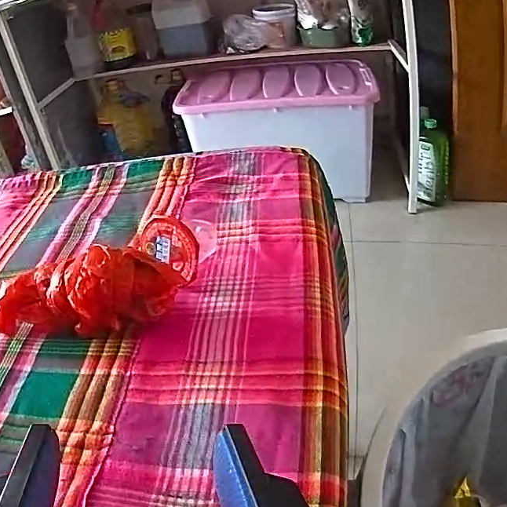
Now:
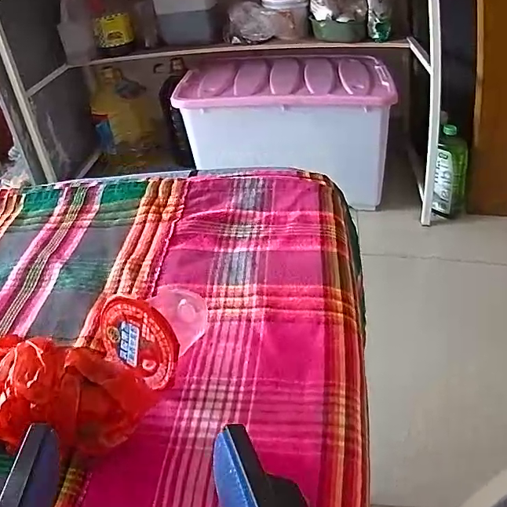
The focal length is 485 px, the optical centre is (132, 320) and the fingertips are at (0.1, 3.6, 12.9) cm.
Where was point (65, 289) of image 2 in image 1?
[106, 234]
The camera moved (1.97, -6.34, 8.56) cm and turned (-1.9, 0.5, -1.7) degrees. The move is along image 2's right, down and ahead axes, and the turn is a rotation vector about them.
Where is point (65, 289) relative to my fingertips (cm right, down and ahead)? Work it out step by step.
Match in image 1: (106, 234)
Lens distortion: small
Corrected for the turn = (106, 234) rotated by (1.9, -0.5, 1.7) degrees = (104, 216)
Parallax in y = 216 - 289 = -73 px
Pixels from centre = 216 - 320 = -104 px
Depth = (focal length * move down - pixels from centre * move ahead) / parallax = (485 * (-6.34) - (-104) * 8.56) / (-73) = (-3074.9 - (-890.24)) / (-73) = -2184.66 / (-73) = 29.9 cm
Right of the camera = (x - centre x) * depth / focal length = (65 - 132) * 29.9 / 485 = -4.1 cm
Down from the camera = (y - centre y) * depth / focal length = (289 - 320) * 29.9 / 485 = -1.9 cm
Offset = (right, down, depth) - fingertips = (-4.1, -1.9, 29.9) - (0.1, 3.6, 12.9) = (-4.2, -5.5, 17.0) cm
Between the fingers? no
